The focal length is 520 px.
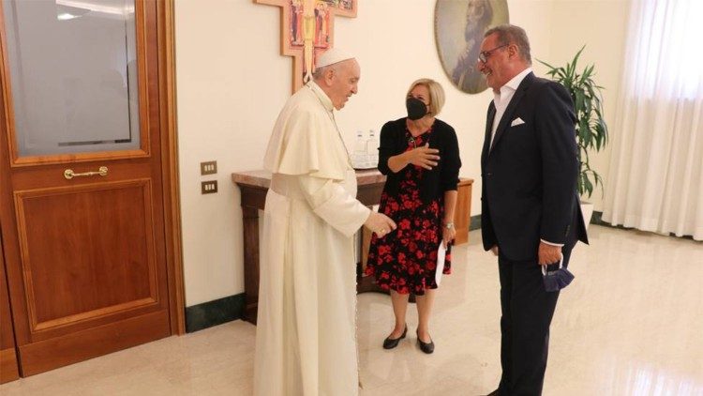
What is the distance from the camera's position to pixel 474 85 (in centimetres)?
503

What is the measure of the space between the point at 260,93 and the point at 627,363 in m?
2.53

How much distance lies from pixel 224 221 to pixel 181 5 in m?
1.22

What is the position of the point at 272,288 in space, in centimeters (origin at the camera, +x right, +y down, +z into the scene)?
(-32, 36, 206)

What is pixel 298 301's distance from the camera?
2.04 meters

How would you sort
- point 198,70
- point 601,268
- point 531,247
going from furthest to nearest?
point 601,268 → point 198,70 → point 531,247

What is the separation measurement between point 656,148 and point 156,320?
498cm

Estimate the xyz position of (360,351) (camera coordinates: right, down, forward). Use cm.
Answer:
(5, 83, 282)

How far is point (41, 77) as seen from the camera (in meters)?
2.36

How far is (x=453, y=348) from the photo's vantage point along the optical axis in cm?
287

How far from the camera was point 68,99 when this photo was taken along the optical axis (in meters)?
2.46

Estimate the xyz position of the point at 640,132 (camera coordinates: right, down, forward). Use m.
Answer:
(3.01, -0.68, 5.41)

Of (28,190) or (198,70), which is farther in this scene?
(198,70)

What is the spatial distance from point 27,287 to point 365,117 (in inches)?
96.5

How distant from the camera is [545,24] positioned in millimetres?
5969

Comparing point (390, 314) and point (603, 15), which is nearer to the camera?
point (390, 314)

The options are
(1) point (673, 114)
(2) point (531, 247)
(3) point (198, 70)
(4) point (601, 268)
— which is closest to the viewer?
(2) point (531, 247)

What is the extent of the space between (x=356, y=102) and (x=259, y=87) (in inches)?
37.5

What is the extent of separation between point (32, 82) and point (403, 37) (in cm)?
273

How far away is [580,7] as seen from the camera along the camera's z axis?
5789 mm

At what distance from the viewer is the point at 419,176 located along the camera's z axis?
261 centimetres

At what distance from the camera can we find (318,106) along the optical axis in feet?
6.56
